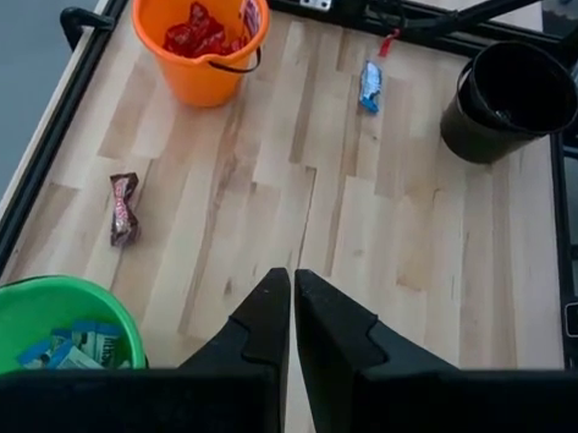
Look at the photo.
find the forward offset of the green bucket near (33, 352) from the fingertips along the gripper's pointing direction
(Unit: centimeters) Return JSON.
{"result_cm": 24.4}

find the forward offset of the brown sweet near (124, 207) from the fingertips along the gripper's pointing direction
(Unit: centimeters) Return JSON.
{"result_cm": 37.6}

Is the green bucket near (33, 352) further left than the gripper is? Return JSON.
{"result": true}

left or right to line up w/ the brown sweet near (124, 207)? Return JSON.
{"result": "left"}

